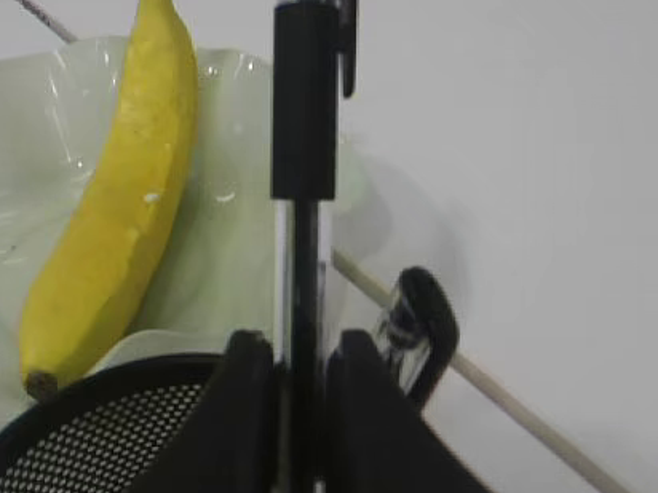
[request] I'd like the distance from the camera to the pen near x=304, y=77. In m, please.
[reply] 0.100 m.
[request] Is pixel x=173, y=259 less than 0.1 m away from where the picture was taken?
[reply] Nope.
